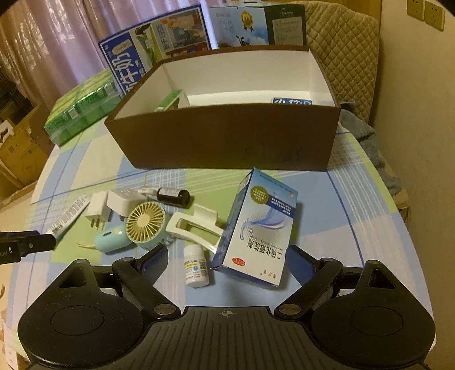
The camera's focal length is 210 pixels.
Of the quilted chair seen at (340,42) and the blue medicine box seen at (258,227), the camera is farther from the quilted chair.
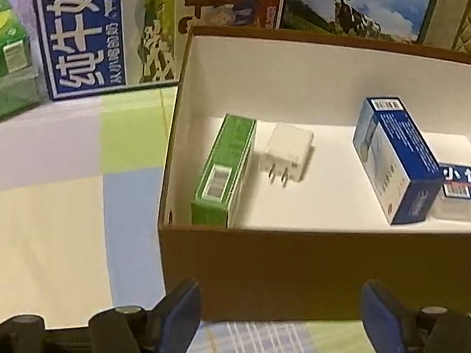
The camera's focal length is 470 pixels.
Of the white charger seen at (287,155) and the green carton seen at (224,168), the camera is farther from the white charger.
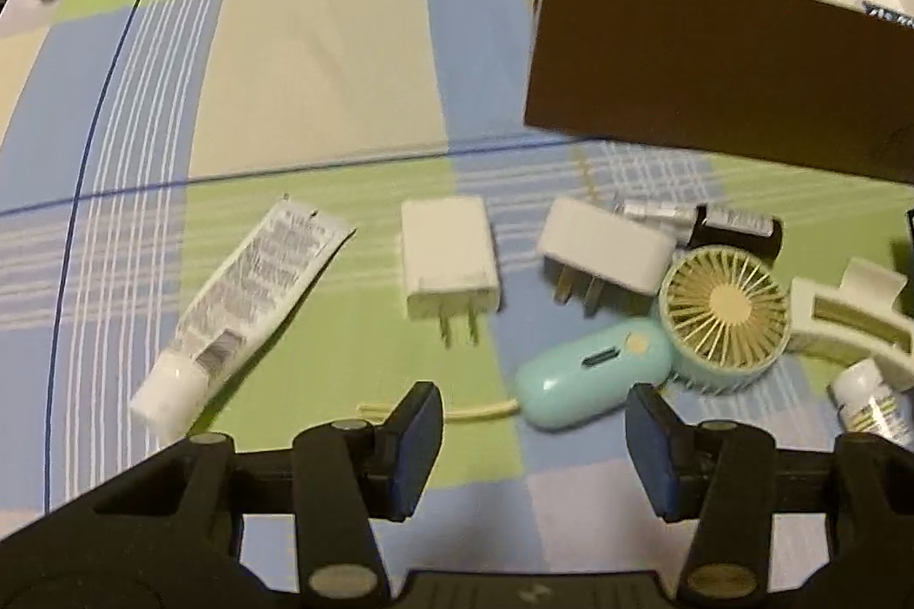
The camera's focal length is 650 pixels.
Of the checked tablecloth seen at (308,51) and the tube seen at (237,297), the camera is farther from the checked tablecloth.
